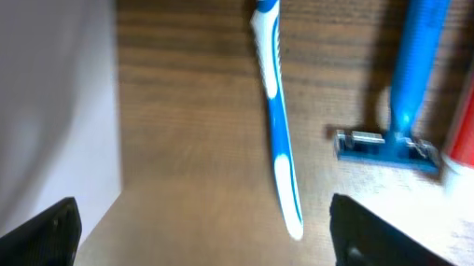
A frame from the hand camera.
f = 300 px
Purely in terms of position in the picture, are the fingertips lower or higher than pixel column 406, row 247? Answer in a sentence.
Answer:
The fingertips are higher in the picture.
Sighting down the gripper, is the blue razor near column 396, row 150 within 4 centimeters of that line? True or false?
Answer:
False
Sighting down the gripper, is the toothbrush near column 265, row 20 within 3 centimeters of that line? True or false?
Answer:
False
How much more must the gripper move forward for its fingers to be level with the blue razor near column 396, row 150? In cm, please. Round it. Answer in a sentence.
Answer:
Counting only the direction the gripper points, the blue razor near column 396, row 150 is ahead of the jaw tips by 5 centimeters.
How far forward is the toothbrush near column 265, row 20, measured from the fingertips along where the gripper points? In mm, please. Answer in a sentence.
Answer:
Projected onto the approach axis, the distance from the fingertips to the toothbrush near column 265, row 20 comes to 66 millimeters.
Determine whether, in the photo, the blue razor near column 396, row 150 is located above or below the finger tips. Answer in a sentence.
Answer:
The blue razor near column 396, row 150 appears above the finger tips in the photo.
